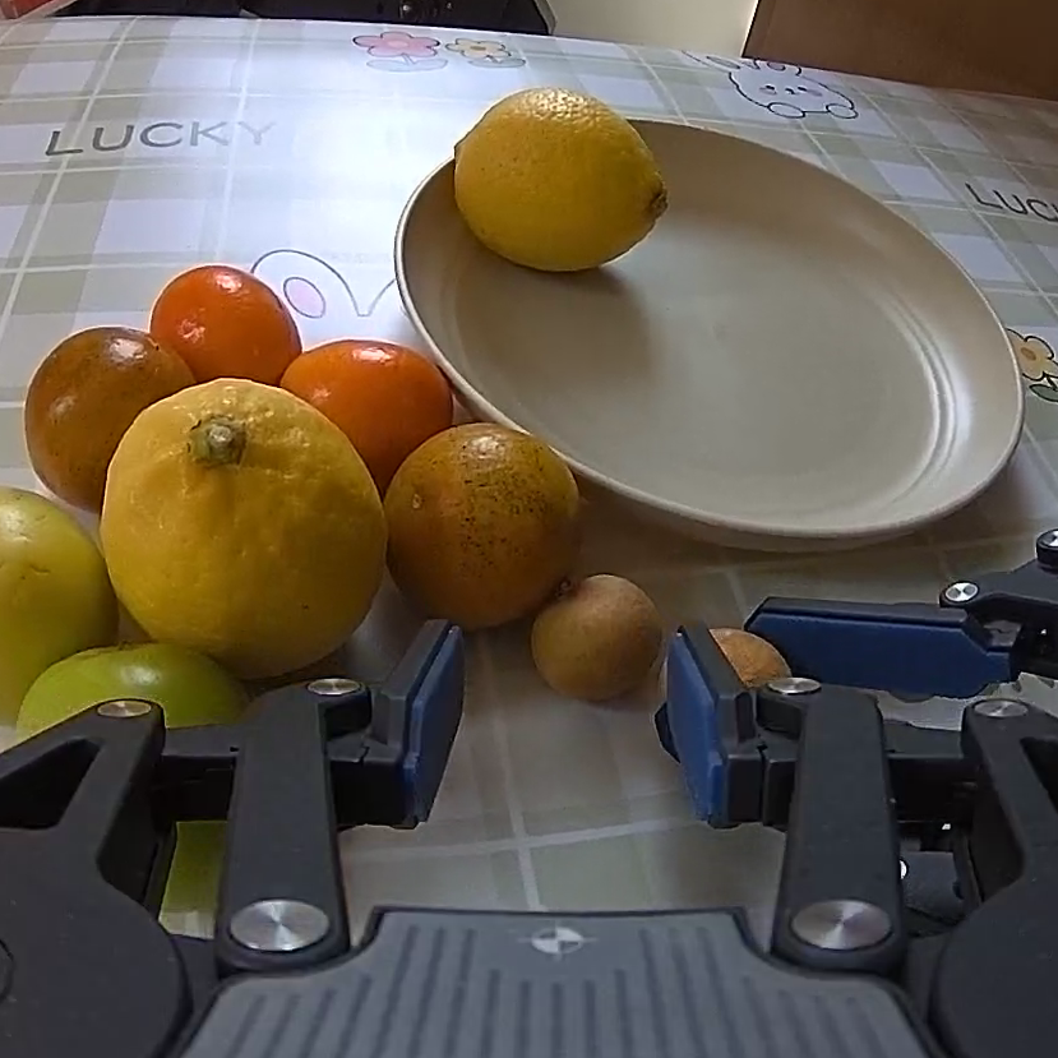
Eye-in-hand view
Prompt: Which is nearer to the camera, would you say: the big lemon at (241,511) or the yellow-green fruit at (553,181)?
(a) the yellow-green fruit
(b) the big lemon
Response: b

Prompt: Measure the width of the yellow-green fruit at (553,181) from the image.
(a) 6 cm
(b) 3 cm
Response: a

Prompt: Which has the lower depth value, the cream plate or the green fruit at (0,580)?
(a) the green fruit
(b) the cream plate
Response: a

